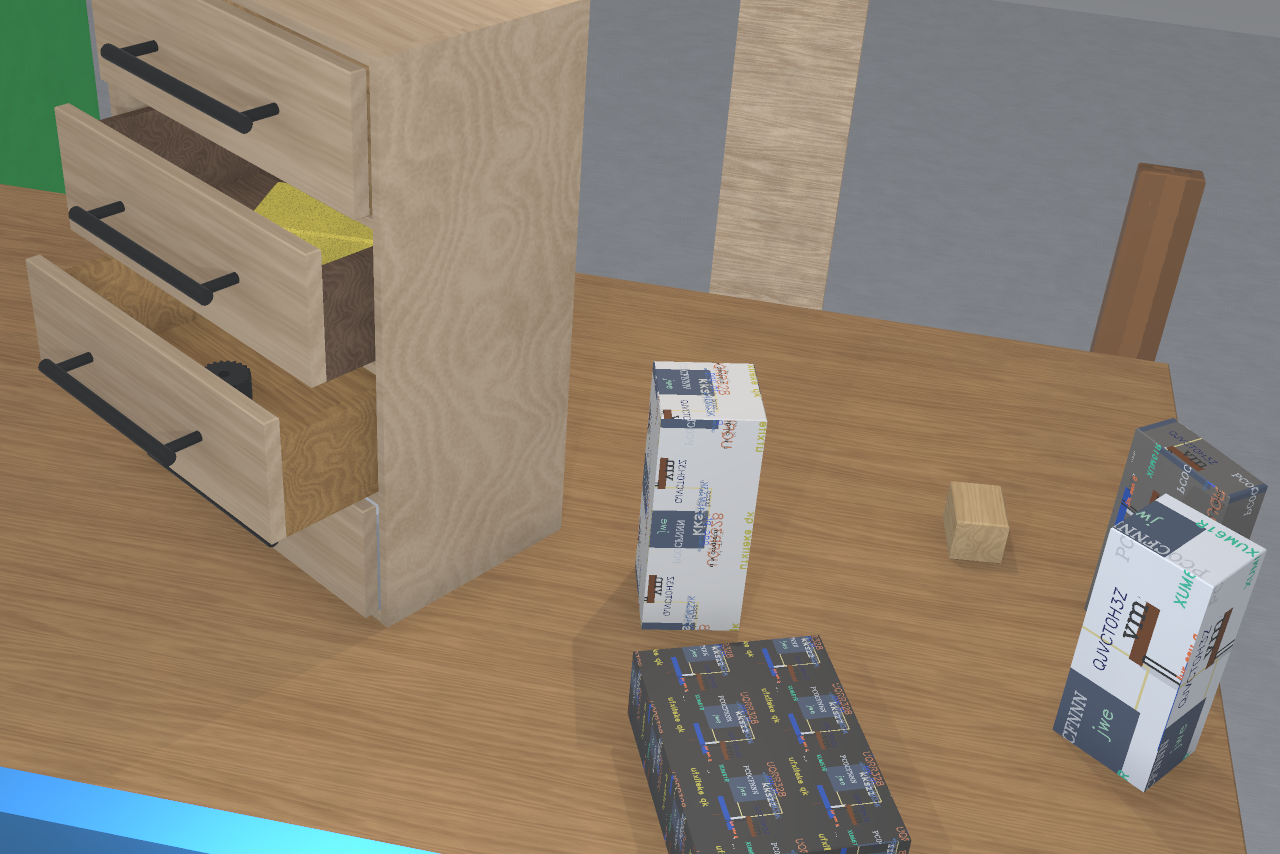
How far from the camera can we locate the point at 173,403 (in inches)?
44.09

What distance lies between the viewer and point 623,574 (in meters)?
1.28

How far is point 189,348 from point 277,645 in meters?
0.26

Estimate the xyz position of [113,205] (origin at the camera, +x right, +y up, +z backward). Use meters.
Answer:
(-0.366, 0.154, -1.140)

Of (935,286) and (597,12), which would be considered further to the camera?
(597,12)

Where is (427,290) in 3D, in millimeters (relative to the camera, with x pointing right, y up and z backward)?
(-141, 90, -1087)

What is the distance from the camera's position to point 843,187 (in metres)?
4.10

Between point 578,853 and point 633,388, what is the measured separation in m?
0.56

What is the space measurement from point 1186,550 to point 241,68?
2.233 ft

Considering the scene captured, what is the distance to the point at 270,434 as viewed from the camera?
1.05m

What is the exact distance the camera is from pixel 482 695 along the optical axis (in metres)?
1.16

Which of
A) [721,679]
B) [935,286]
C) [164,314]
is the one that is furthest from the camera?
[935,286]

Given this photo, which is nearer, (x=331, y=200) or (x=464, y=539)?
(x=331, y=200)

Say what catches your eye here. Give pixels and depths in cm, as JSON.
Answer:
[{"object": "block", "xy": [975, 522], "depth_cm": 130.9}]

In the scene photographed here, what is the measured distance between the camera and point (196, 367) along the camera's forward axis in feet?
3.58

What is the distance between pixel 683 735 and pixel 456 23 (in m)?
0.47

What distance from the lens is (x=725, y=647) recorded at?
44.56 inches

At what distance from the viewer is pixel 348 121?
99.1cm
